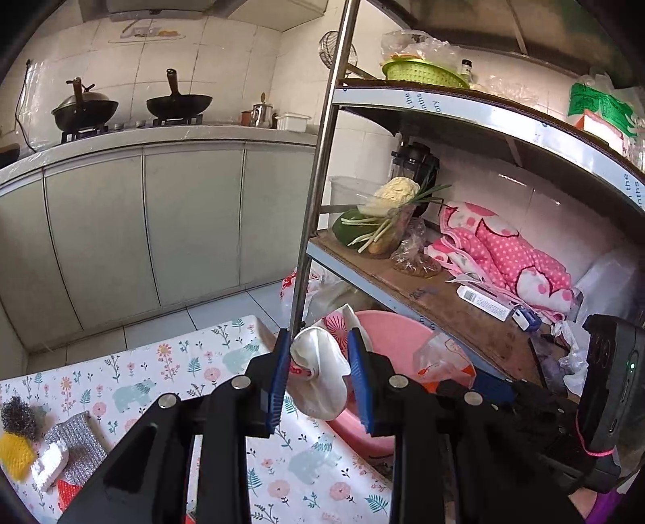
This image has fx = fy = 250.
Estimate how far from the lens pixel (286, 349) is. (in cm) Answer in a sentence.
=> The camera sees pixel (286, 349) at a depth of 10.5 cm.
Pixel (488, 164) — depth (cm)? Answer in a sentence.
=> Pixel (488, 164) sits 56.3 cm from the camera.
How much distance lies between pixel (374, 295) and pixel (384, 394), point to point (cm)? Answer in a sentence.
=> Measured point to point, pixel (374, 295) and pixel (384, 394) are 45.1 cm apart.
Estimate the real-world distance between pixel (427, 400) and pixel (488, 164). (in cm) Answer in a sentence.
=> Going straight from pixel (427, 400) to pixel (488, 164) covers 77.3 cm.
